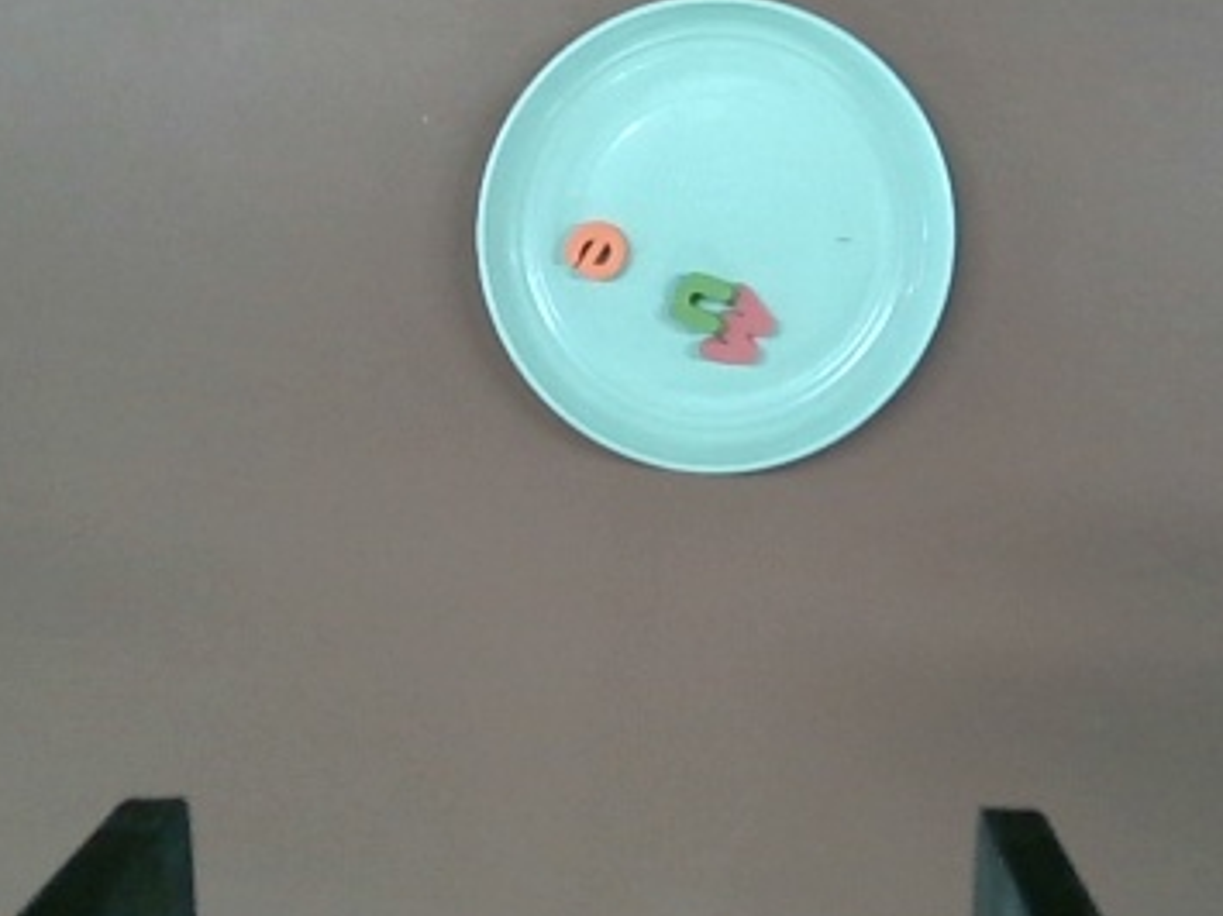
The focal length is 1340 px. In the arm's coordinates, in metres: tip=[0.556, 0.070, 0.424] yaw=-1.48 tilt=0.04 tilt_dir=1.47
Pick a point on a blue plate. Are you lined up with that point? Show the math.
Blue plate: at (756, 149)
Where the gripper would land: (686, 385)
Gap right in the image ~ 0.031 m
Gap up in the image ~ 0.101 m
Image right, in the arm's axes = (cos(yaw), sin(yaw)) = (cos(-1.48), sin(-1.48)) = (0.091, -0.996)
Image up, in the arm's axes = (-sin(yaw), cos(yaw)) = (0.996, 0.091)
Move = gap right * image right + gap up * image up = 0.031 * (0.091, -0.996) + 0.101 * (0.996, 0.091) = (0.103, -0.022) m
New position = tip + move = (0.556, 0.070) + (0.103, -0.022) = (0.659, 0.048) m
Distance to move = sqrt(0.103**2 + (-0.022)**2) = 0.105 m
Lined up (within 0.02 m)? 0.105 >= 0.02, so no
